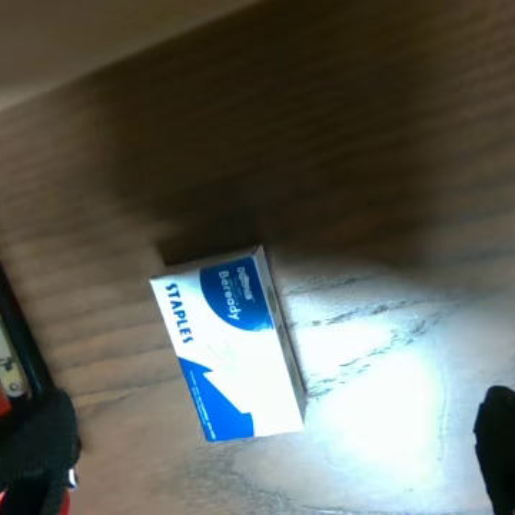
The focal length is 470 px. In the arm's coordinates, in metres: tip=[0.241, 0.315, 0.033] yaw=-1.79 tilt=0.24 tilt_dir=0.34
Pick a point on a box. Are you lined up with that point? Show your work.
Box: at (213, 293)
Where the gripper would land: (286, 362)
Gap right in the image ≈ -0.019 m
Gap up in the image ≈ 0.018 m
Image right, in the arm's axes = (cos(yaw), sin(yaw)) = (cos(-1.79), sin(-1.79)) = (-0.217, -0.976)
Image up, in the arm's axes = (-sin(yaw), cos(yaw)) = (0.976, -0.217)
Move = gap right × image right + gap up × image up = -0.019 × (-0.217, -0.976) + 0.018 × (0.976, -0.217) = (0.022, 0.015) m
Goal = tip + move = (0.241, 0.315) + (0.022, 0.015) = (0.263, 0.330) m
Distance to move = √(0.022² + 0.015²) = 0.027 m
Lined up (within 0.02 m)? 0.027 ≥ 0.02, so no
